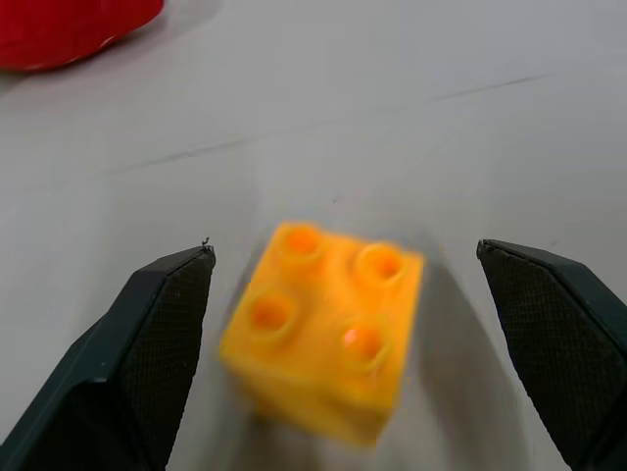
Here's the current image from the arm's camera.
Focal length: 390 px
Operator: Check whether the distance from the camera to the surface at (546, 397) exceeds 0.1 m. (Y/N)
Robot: N
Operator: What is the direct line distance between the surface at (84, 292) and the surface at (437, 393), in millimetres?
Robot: Roughly 110 mm in a straight line.
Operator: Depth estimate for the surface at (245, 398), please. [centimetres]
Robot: The depth is 9.6 cm.
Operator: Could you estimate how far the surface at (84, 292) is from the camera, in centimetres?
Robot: 12.4 cm.
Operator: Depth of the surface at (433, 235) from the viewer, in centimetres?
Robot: 12.5 cm, roughly.
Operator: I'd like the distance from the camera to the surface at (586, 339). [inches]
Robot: 2.4 in.
